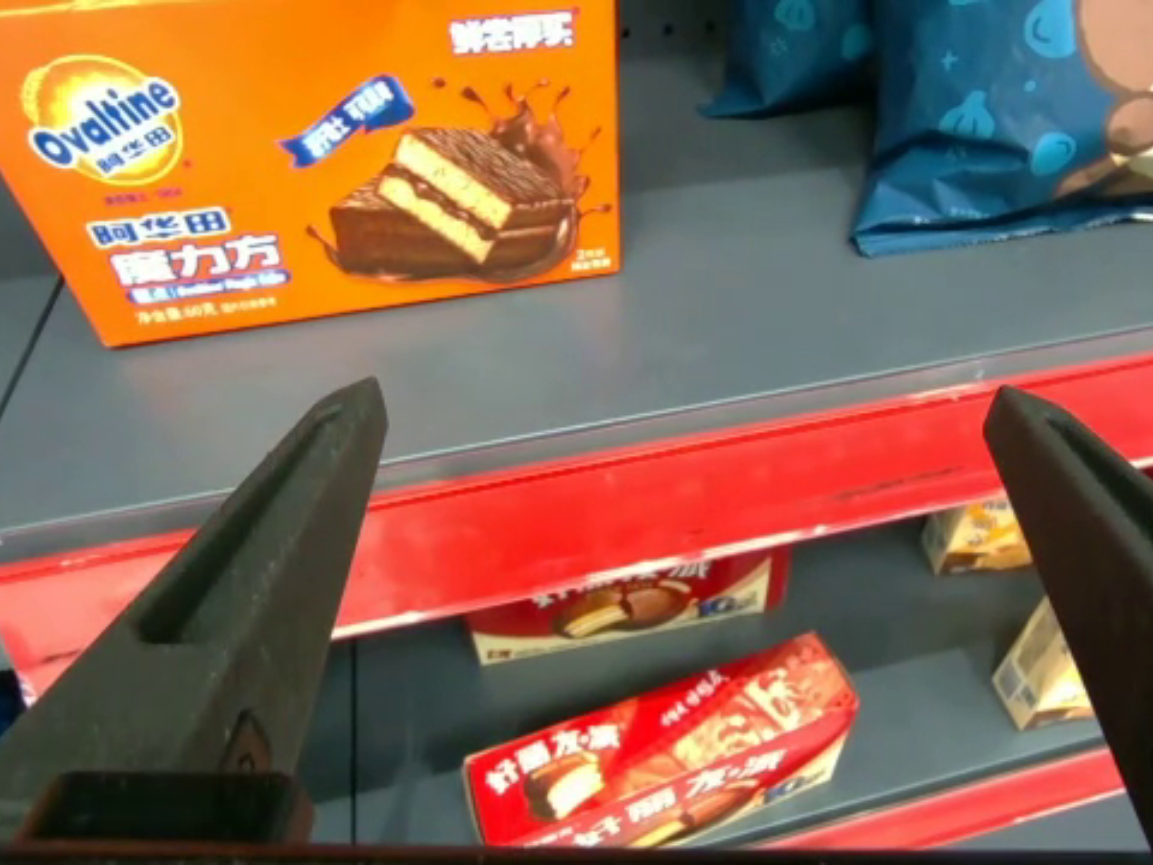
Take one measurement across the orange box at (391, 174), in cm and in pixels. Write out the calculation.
Actual size ≈ 18.2 cm
Edges: (1, 174), (618, 174)
Size in pixels = 618 − 1 = 617 px
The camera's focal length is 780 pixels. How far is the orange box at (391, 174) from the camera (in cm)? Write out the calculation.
Depth = focal length × actual size / size in pixels = 780 × 18.2 / 617 = 23.0 cm
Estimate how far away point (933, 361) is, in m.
0.253
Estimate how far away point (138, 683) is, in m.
0.070
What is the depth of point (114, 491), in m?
0.218
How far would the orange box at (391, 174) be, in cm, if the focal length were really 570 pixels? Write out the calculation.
Depth = focal length × actual size / size in pixels = 570 × 18.2 / 617 = 16.8 cm
